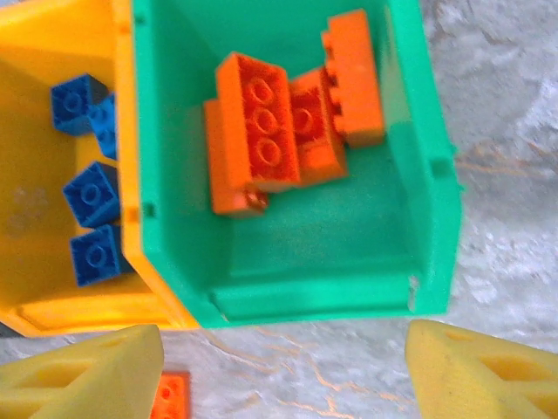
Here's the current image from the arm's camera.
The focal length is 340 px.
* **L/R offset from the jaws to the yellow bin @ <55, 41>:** 5.1 inches left.
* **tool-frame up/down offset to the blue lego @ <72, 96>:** 1.7 inches up.
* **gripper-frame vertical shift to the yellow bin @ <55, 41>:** 3.0 inches up.
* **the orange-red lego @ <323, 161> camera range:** 6.9 inches.
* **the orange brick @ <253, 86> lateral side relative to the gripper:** Left.
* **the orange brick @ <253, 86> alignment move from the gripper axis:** 0.6 inches left, 2.2 inches up.
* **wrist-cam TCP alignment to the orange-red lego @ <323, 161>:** 0.8 inches right, 0.8 inches up.
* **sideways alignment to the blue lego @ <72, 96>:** 5.6 inches left.
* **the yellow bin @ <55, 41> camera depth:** 7.6 inches.
